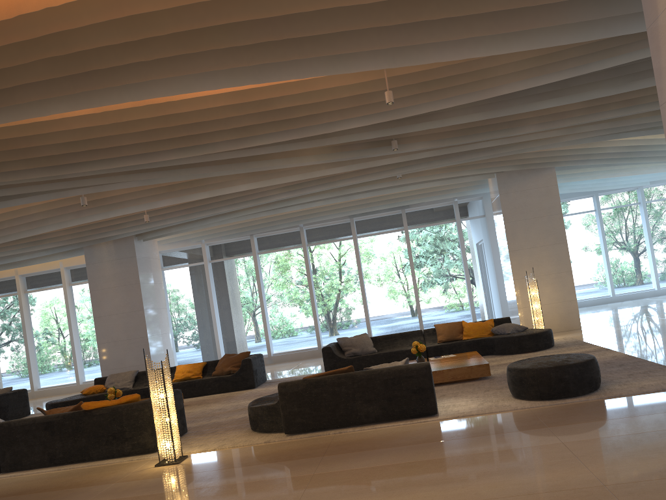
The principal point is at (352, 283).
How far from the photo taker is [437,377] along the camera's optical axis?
787cm

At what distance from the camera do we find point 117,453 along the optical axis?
6.43 metres

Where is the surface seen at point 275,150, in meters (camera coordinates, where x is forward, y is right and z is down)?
(7.85, -1.06, -1.80)

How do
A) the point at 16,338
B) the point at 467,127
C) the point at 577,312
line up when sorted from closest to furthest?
the point at 467,127
the point at 577,312
the point at 16,338

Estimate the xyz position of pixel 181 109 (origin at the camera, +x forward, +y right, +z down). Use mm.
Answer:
(6758, -2006, -2032)

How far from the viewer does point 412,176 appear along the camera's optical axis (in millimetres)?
11511

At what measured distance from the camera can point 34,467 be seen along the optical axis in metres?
6.53

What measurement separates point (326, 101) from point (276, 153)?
1.73m

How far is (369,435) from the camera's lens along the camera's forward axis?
5.73 meters

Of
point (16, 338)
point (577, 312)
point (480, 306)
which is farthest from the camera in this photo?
point (16, 338)

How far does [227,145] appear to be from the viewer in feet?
24.3

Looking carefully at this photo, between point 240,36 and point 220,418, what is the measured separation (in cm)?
511

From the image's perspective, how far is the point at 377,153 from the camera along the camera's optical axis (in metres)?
8.82

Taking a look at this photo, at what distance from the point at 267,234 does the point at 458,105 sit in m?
8.86

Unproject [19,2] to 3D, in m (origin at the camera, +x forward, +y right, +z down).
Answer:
(4.44, -2.57, -2.16)

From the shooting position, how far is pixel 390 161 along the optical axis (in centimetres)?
960

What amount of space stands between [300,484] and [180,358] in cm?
1231

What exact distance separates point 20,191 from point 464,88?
239 inches

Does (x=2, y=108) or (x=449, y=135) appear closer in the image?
(x=2, y=108)

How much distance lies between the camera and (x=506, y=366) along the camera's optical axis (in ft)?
28.4

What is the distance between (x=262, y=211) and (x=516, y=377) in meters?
7.46

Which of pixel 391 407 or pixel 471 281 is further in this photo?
pixel 471 281

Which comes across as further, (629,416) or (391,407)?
(391,407)
